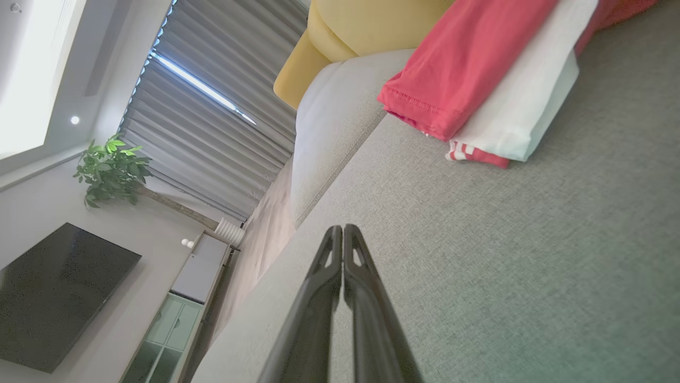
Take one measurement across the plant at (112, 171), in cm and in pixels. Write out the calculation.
Actual size ≈ 78.6 cm
Edge pixels: (94, 207), (126, 145)
Size in pixels = √((126 − 94)² + (207 − 145)²) = 70 px
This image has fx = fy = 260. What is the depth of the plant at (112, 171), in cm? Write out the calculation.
Distance from the camera = focal length × actual size / size in pixels = 260 × 78.6 / 70 = 291.9 cm
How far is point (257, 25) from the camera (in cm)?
300.6
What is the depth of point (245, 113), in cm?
346.4
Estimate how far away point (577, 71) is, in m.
0.142
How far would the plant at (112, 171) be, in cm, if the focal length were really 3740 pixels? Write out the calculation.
Distance from the camera = focal length × actual size / size in pixels = 3740 × 78.6 / 70 = 4199.5 cm
